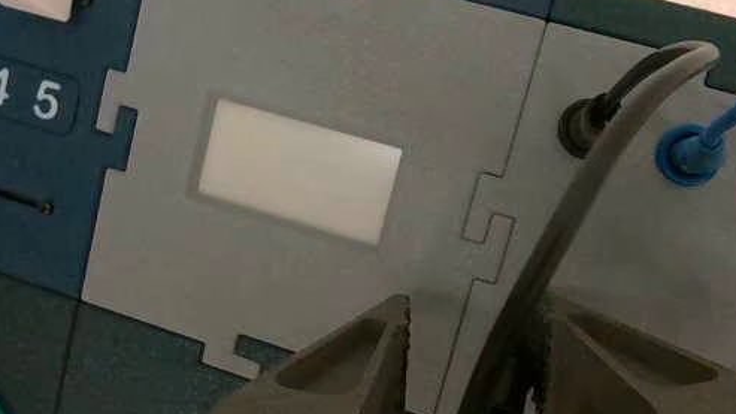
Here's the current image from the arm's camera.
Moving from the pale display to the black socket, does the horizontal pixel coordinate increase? yes
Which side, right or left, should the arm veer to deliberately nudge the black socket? right
